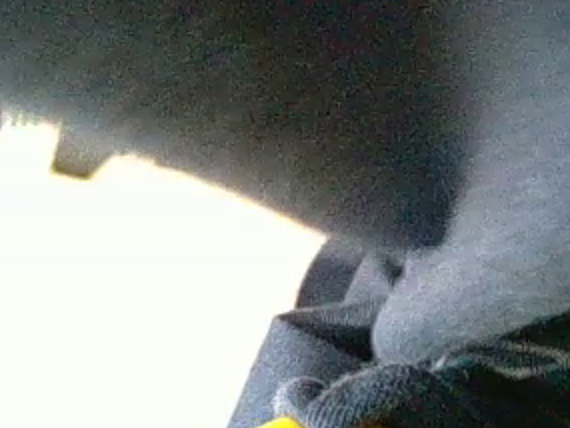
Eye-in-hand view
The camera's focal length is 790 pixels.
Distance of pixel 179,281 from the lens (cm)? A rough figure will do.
45 centimeters.
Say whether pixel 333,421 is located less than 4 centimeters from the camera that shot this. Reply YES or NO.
NO.
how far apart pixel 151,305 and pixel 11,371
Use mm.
96 millimeters.
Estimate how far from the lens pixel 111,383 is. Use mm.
433 millimeters.
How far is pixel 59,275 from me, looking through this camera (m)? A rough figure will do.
0.50 meters.
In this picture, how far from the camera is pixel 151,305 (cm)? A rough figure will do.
45 centimeters.
